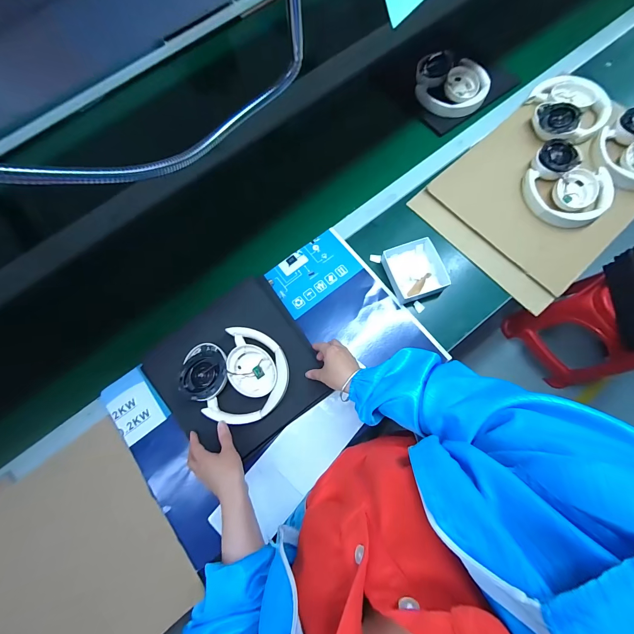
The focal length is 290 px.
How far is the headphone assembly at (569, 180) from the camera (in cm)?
59.7
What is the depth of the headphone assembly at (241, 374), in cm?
50.9
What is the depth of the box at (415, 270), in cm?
58.0
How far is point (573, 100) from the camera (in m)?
0.63
